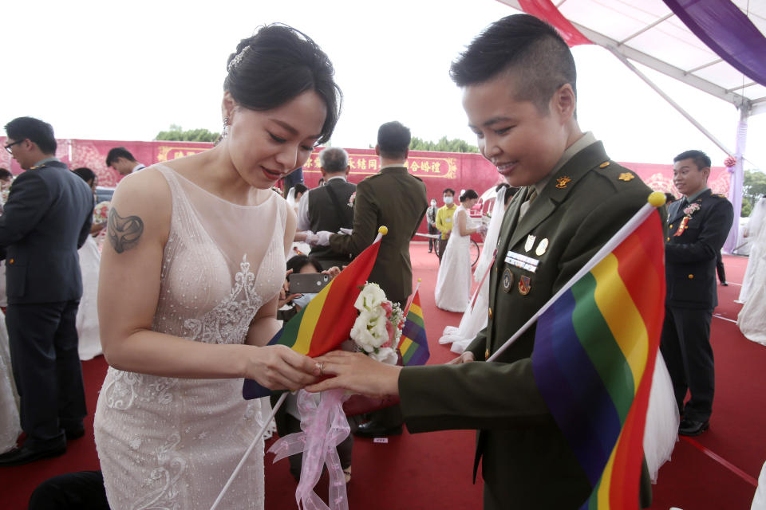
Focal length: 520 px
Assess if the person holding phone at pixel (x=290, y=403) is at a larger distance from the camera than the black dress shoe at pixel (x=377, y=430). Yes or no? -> No.
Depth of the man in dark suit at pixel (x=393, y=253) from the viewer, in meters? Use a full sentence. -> The estimated depth of the man in dark suit at pixel (x=393, y=253) from the camera is 2.52 meters.
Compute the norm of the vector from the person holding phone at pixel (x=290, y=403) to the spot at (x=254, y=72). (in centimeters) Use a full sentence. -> The actual distance between the person holding phone at pixel (x=290, y=403) and the spot at (x=254, y=72) is close to 143 centimeters.
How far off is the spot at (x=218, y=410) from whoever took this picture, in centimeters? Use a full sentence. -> The camera is separated from the spot at (x=218, y=410) by 128 centimeters.
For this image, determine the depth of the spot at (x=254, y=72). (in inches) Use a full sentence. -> Looking through the camera, the spot at (x=254, y=72) is about 45 inches away.
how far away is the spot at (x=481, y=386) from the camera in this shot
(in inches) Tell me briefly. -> The depth of the spot at (x=481, y=386) is 39 inches.
